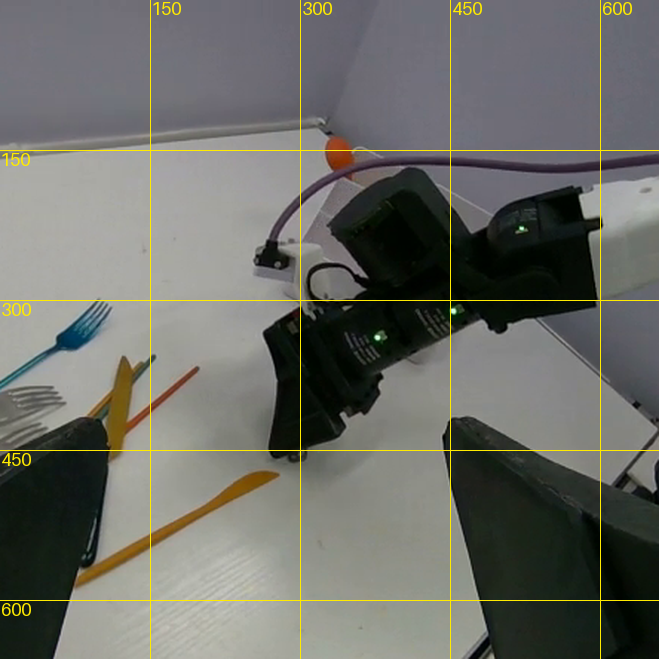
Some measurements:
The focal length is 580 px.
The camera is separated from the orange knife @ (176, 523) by 45 cm.
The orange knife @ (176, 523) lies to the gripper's left.
